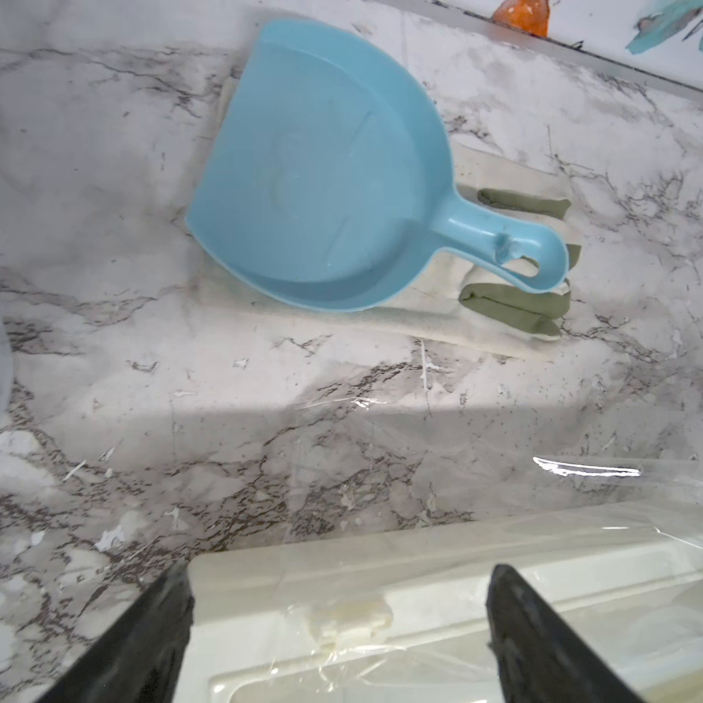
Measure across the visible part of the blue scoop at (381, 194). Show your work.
True span ~ 20.6 cm
Endpoints: (220, 128), (567, 270)
Span in pixels = sqrt((567 - 220)**2 + (270 - 128)**2) = 375 px
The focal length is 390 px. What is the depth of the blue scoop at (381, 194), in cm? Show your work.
Depth = focal length * true span / span in pixels = 390 * 20.6 / 375 = 21.4 cm
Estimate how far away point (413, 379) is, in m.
0.247
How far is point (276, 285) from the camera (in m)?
0.212
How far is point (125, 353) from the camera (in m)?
0.197
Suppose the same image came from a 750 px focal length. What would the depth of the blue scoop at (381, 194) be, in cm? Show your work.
Depth = focal length * true span / span in pixels = 750 * 20.6 / 375 = 41.2 cm
